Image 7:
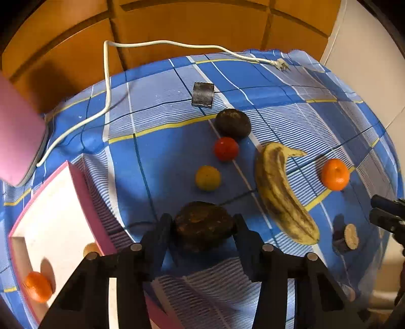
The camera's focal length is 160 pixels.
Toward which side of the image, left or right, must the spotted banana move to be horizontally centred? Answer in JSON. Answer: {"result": "left"}
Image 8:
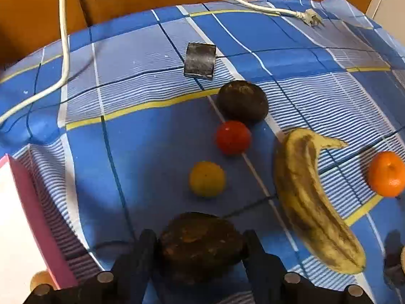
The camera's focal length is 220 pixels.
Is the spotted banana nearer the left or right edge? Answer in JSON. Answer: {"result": "right"}
